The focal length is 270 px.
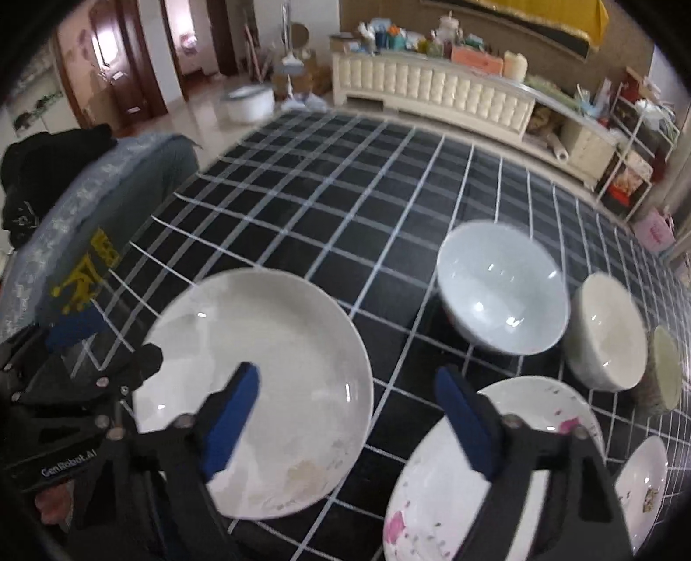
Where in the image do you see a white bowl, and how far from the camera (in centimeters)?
(499, 286), 19.8 centimeters

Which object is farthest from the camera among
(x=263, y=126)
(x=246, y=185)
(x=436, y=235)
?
(x=263, y=126)

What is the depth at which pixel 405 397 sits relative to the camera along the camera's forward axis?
0.174 meters

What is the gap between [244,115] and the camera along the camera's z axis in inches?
49.06

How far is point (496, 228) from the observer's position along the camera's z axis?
0.625ft

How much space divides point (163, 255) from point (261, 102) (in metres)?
1.404

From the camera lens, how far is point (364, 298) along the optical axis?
0.713 ft

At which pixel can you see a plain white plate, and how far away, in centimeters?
(299, 384), 17.4 centimeters

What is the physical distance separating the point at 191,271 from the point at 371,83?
152.4 cm

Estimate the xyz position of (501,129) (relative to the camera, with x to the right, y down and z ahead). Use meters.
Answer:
(0.848, -0.843, 1.115)

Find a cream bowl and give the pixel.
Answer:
(605, 330)

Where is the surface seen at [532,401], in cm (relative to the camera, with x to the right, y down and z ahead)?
(13.4, 8.4, 14.2)

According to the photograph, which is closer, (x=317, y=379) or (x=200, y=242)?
(x=317, y=379)

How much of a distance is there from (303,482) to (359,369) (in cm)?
8.4

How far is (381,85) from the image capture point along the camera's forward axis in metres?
1.215

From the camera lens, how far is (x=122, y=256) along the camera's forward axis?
10.01 inches

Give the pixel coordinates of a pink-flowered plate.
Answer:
(543,413)

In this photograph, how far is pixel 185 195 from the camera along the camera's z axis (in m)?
0.306

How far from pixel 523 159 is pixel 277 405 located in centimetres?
161.4

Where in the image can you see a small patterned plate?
[644,483]

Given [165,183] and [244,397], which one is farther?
[165,183]

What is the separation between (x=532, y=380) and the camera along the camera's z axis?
0.459 feet
